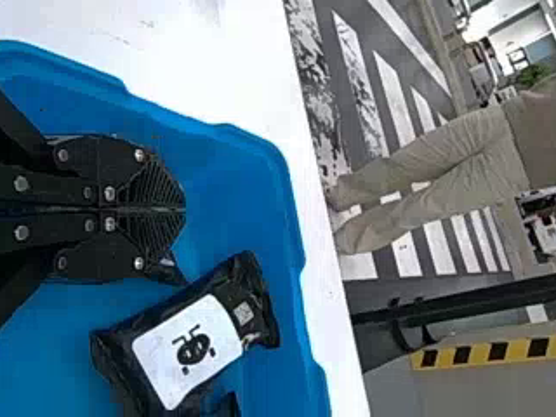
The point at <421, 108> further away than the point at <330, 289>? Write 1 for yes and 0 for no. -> 1
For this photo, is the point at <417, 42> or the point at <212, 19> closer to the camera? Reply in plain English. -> That's the point at <212, 19>.
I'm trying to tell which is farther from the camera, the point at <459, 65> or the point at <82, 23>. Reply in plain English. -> The point at <459, 65> is the farther one.
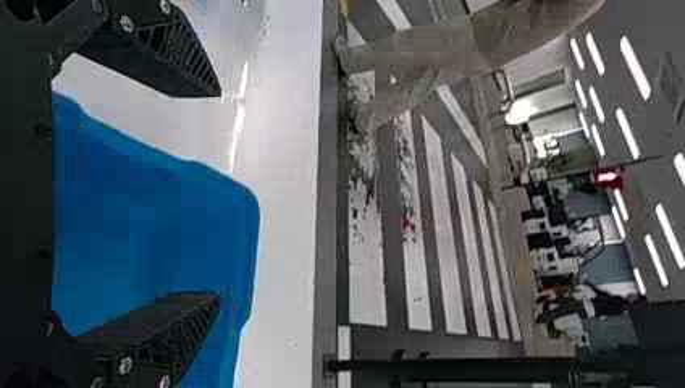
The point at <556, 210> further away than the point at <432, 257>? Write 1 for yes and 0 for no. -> 1
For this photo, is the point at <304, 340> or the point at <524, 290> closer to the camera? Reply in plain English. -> That's the point at <304, 340>.
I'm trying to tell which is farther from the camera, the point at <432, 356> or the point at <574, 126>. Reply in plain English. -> The point at <574, 126> is the farther one.
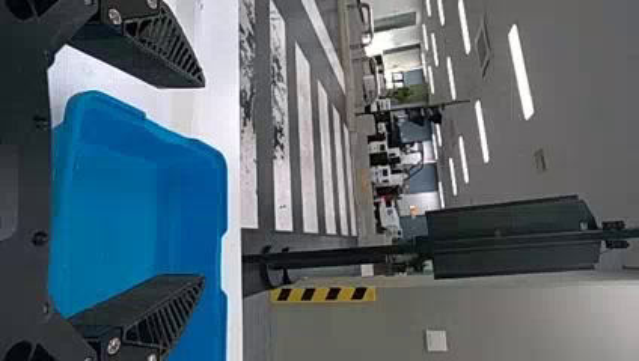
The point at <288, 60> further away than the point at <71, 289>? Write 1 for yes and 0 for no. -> 1
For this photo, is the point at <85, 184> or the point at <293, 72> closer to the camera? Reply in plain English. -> That's the point at <85, 184>.
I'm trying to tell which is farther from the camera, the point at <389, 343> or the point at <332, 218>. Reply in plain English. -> The point at <332, 218> is the farther one.
